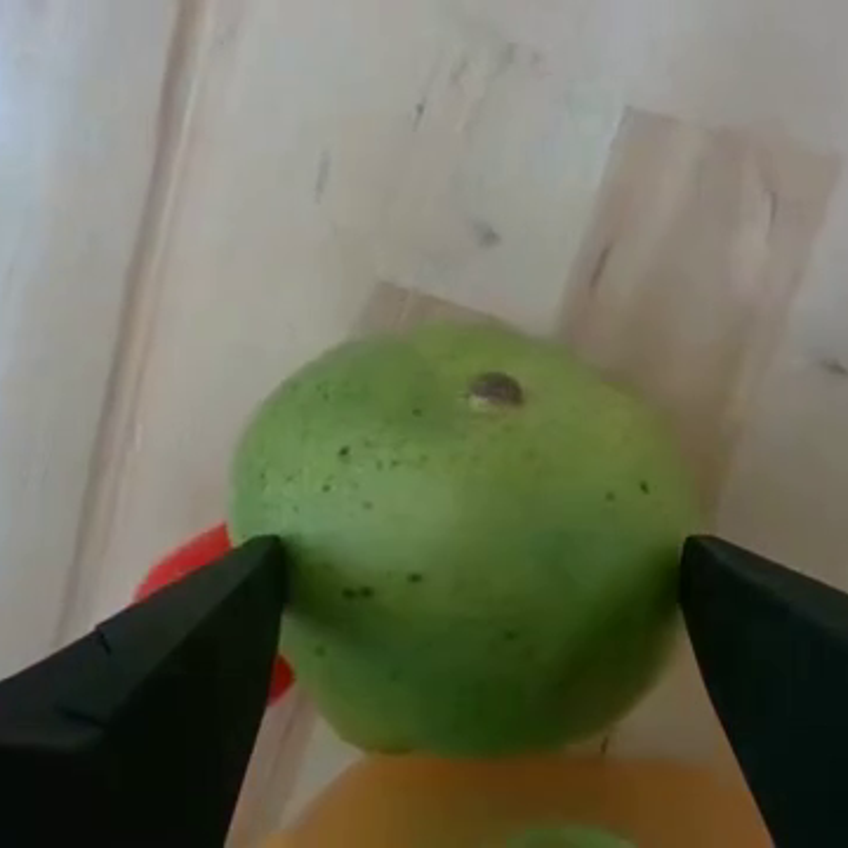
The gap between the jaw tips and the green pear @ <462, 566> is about 0.014 m.
